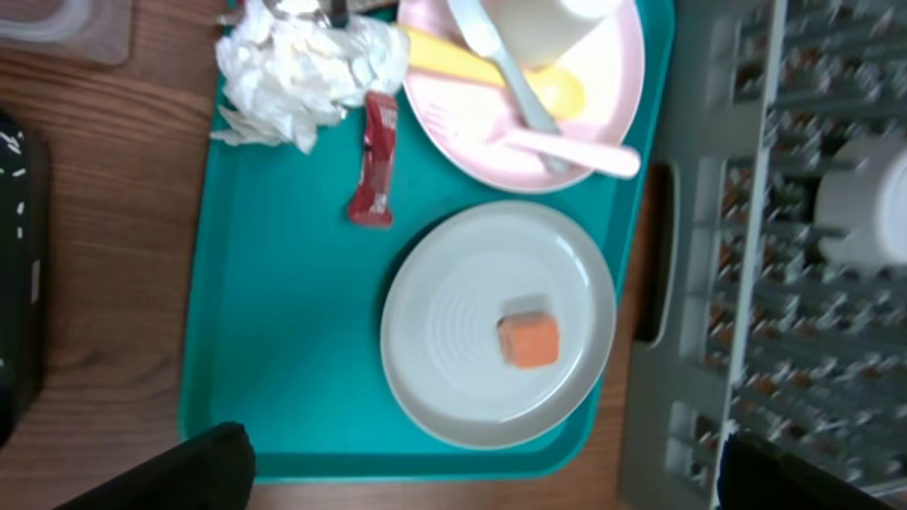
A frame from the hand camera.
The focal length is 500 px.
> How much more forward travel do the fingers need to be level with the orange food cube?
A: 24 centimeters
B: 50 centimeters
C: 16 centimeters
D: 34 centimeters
A
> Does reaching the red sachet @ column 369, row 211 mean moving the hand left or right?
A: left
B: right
A
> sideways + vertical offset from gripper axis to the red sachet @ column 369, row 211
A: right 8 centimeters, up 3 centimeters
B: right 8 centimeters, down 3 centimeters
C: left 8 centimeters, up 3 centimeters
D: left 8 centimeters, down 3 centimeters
D
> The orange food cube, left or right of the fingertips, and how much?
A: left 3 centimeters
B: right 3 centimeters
B
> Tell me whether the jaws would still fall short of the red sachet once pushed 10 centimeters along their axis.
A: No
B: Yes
B
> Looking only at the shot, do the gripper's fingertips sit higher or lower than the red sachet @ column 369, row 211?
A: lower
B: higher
A
